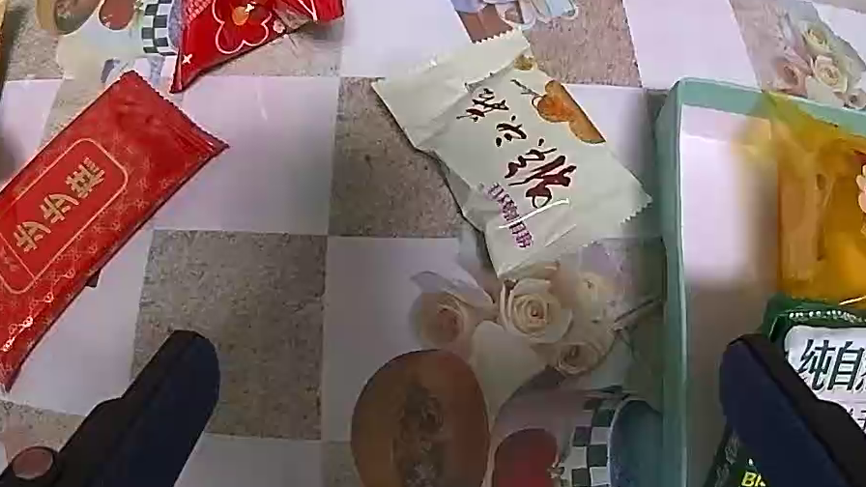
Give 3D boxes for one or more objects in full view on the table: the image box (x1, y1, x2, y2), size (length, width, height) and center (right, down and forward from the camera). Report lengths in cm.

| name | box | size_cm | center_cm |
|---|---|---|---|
| white snack package | [373, 30, 650, 277] | [8.6, 5.9, 1.9] | [2.7, -3.4, 20.0] |

